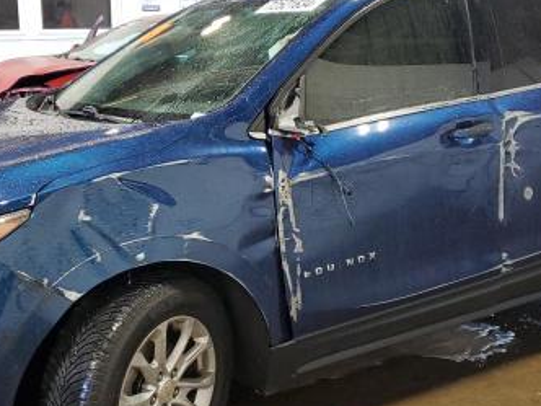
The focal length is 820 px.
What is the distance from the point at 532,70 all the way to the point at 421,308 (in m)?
1.12

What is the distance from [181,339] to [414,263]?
0.99 m

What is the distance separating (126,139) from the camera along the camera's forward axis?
2.54m

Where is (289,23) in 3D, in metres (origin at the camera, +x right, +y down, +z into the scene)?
(0.07, -0.66, 3.05)

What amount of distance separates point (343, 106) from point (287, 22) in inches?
16.3

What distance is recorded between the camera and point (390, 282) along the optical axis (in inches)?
119

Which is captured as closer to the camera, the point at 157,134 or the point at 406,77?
the point at 157,134

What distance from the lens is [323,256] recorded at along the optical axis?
2.82 m

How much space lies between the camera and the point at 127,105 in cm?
304

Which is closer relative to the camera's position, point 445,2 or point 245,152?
point 245,152

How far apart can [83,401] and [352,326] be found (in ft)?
3.47

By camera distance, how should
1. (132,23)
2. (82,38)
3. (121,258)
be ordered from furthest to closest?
(82,38), (132,23), (121,258)

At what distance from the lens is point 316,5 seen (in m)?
3.08

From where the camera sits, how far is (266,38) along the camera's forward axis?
3.04 meters

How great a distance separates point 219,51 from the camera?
10.3 ft

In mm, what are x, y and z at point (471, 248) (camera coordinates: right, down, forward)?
(799, 182, 3267)

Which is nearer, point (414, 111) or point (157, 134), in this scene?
point (157, 134)

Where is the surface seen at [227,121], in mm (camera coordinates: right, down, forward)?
(-141, -264, 2679)

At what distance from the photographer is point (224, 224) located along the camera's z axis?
2577 mm

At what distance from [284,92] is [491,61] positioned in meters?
1.02

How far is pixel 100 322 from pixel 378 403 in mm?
1445

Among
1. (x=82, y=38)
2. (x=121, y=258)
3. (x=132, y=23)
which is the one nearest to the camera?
(x=121, y=258)

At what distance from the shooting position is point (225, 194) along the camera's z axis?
259 centimetres
